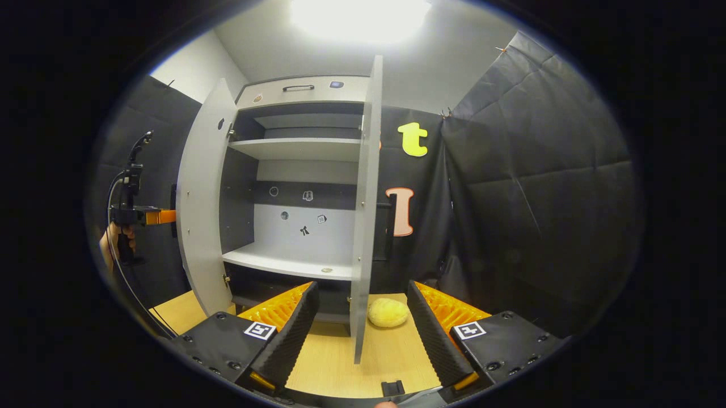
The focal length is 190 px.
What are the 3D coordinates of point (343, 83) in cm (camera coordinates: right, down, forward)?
(-6.8, -48.2, 47.7)

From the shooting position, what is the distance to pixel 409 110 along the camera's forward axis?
1.05m

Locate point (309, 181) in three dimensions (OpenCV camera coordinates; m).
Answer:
(-0.244, -0.137, 0.784)

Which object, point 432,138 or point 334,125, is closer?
point 334,125

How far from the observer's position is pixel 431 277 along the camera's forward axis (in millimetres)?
1088

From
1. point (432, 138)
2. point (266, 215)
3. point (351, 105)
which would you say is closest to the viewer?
point (351, 105)

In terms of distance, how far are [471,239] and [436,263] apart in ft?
1.15

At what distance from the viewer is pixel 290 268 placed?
567mm

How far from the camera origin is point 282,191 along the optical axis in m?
0.77

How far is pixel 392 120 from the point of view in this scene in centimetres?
104.6

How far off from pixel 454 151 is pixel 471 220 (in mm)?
474

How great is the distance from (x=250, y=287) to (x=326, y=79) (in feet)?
3.10

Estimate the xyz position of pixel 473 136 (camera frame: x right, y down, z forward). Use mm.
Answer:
(553, -416, 733)

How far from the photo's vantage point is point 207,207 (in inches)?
16.50

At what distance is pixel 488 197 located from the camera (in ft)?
2.22

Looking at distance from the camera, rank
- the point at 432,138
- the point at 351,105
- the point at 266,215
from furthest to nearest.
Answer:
the point at 432,138, the point at 266,215, the point at 351,105

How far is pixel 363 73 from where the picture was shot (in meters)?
0.47

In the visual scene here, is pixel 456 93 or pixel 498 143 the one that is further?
pixel 456 93

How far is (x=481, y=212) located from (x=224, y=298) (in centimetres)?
116.9

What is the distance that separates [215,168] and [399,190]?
3.069 feet

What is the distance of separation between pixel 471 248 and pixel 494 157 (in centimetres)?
53.2

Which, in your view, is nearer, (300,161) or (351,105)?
(351,105)

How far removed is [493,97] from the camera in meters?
0.50
